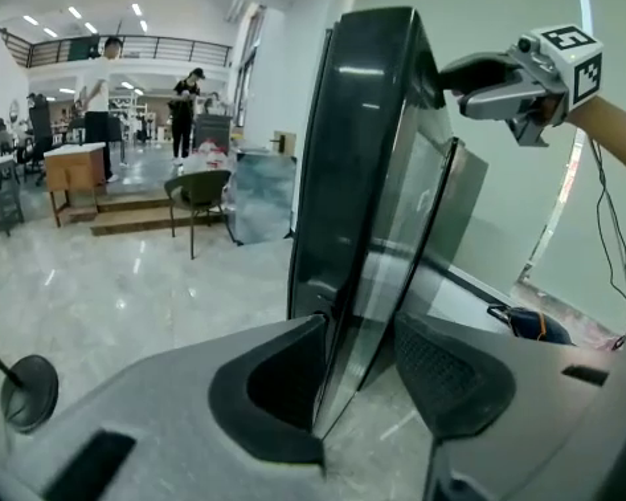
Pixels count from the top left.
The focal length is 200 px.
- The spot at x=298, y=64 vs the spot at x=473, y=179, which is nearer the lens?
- The spot at x=473, y=179
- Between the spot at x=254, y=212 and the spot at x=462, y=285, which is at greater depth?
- The spot at x=254, y=212
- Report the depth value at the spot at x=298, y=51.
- 1.41 metres
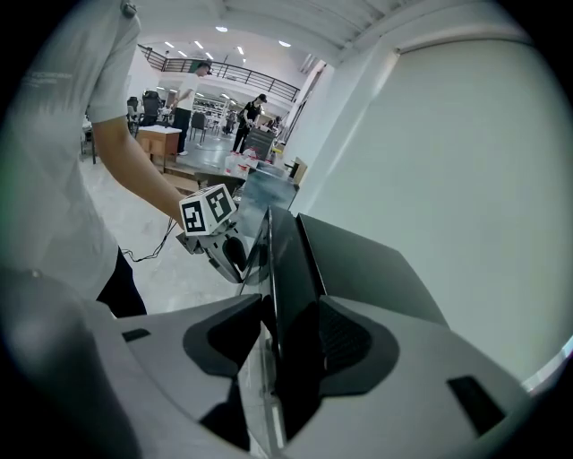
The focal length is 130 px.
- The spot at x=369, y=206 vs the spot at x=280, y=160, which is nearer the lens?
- The spot at x=369, y=206
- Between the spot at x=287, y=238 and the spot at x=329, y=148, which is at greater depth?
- The spot at x=329, y=148
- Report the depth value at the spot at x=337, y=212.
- 1.05 metres
